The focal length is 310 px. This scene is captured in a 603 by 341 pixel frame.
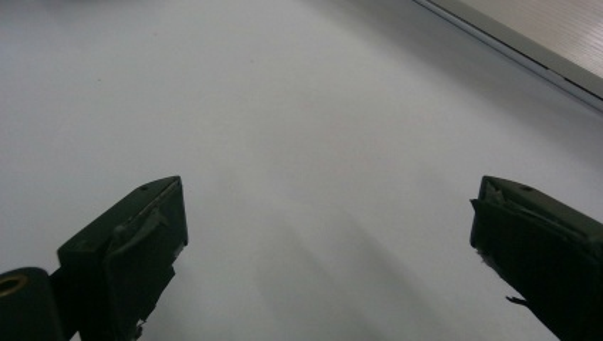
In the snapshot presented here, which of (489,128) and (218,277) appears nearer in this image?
(218,277)

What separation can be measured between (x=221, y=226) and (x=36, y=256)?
7.5 centimetres

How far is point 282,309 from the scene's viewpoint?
4.75 inches

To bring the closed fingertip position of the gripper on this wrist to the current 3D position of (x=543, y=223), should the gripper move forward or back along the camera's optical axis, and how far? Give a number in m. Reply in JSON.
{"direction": "back", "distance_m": 0.046}

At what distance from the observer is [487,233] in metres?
0.083

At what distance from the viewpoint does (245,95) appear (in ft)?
0.573

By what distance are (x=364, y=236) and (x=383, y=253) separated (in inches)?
0.41

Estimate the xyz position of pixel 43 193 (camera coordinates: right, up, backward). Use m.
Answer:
(-0.116, -0.011, -0.139)

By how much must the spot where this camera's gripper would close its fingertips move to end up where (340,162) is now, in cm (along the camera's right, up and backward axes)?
(1.1, 1.0, -4.4)

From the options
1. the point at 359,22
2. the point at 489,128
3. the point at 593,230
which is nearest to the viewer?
the point at 593,230

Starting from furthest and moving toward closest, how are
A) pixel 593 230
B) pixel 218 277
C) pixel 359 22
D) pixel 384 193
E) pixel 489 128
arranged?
pixel 359 22 → pixel 489 128 → pixel 384 193 → pixel 218 277 → pixel 593 230

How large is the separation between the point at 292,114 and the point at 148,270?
4.67 inches

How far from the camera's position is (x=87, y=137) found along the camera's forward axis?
0.508 ft

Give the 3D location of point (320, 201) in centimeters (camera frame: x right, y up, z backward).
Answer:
(0.9, -1.4, -14.5)

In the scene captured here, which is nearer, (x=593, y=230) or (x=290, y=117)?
(x=593, y=230)

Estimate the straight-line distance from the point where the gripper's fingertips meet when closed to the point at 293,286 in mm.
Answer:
44

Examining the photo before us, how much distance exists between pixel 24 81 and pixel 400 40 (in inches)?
8.90

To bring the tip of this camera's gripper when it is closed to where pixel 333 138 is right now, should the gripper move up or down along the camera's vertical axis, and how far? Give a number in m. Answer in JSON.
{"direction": "up", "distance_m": 0.023}

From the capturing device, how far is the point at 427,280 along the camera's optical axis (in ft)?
0.423

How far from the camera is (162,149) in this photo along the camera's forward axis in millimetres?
154

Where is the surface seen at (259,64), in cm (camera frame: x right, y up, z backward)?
(-2.5, 6.4, -18.8)

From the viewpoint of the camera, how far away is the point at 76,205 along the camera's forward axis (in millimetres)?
137

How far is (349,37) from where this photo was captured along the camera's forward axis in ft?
0.675

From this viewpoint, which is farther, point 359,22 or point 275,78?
point 359,22

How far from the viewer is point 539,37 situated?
0.623ft

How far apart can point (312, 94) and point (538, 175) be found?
0.127 meters

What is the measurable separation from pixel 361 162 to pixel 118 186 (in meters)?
0.117
